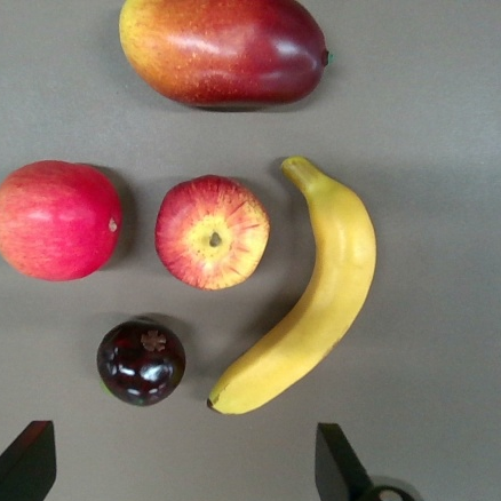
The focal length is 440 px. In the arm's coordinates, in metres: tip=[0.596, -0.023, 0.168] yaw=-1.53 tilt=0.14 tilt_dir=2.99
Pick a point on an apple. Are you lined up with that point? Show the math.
Apple: pixel (213, 225)
Where the gripper would land: (205, 308)
Error right in the image ~ 0.009 m
Error up in the image ~ 0.070 m
Image right, in the arm's axes = (cos(yaw), sin(yaw)) = (cos(-1.53), sin(-1.53)) = (0.041, -0.999)
Image up, in the arm's axes = (-sin(yaw), cos(yaw)) = (0.999, 0.041)
Move = error right * image right + error up * image up = 0.009 * (0.041, -0.999) + 0.070 * (0.999, 0.041) = (0.070, -0.006) m
Target = tip + move = (0.596, -0.023) + (0.070, -0.006) = (0.666, -0.029) m
Length of the move = sqrt(0.070**2 + (-0.006)**2) = 0.070 m
Lined up (within 0.02 m)? 0.070 >= 0.02, so no
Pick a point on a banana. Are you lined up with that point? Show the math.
Banana: pixel (289, 351)
Where the gripper would land: (205, 308)
Error right in the image ~ 0.059 m
Error up in the image ~ -0.020 m
Image right, in the arm's axes = (cos(yaw), sin(yaw)) = (cos(-1.53), sin(-1.53)) = (0.041, -0.999)
Image up, in the arm's axes = (-sin(yaw), cos(yaw)) = (0.999, 0.041)
Move = error right * image right + error up * image up = 0.059 * (0.041, -0.999) + (-0.020) * (0.999, 0.041) = (-0.018, -0.060) m
Target = tip + move = (0.596, -0.023) + (-0.018, -0.060) = (0.578, -0.083) m
Length of the move = sqrt((-0.018)**2 + (-0.060)**2) = 0.063 m
Lined up (within 0.02 m)? 0.063 >= 0.02, so no
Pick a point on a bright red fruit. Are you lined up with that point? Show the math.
Bright red fruit: pixel (55, 214)
Where the gripper would land: (205, 308)
Error right in the image ~ -0.080 m
Error up in the image ~ 0.079 m
Image right, in the arm's axes = (cos(yaw), sin(yaw)) = (cos(-1.53), sin(-1.53)) = (0.041, -0.999)
Image up, in the arm's axes = (-sin(yaw), cos(yaw)) = (0.999, 0.041)
Move = error right * image right + error up * image up = -0.080 * (0.041, -0.999) + 0.079 * (0.999, 0.041) = (0.076, 0.083) m
Target = tip + move = (0.596, -0.023) + (0.076, 0.083) = (0.672, 0.060) m
Length of the move = sqrt(0.076**2 + 0.083**2) = 0.113 m
Lined up (within 0.02 m)? 0.113 >= 0.02, so no
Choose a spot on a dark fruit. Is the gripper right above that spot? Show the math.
Dark fruit: pixel (142, 359)
Where the gripper would land: (205, 308)
Error right in the image ~ -0.040 m
Error up in the image ~ -0.019 m
Image right, in the arm's axes = (cos(yaw), sin(yaw)) = (cos(-1.53), sin(-1.53)) = (0.041, -0.999)
Image up, in the arm's axes = (-sin(yaw), cos(yaw)) = (0.999, 0.041)
Move = error right * image right + error up * image up = -0.040 * (0.041, -0.999) + (-0.019) * (0.999, 0.041) = (-0.021, 0.039) m
Target = tip + move = (0.596, -0.023) + (-0.021, 0.039) = (0.575, 0.016) m
Length of the move = sqrt((-0.021)**2 + 0.039**2) = 0.044 m
Lined up (within 0.02 m)? 0.044 >= 0.02, so no
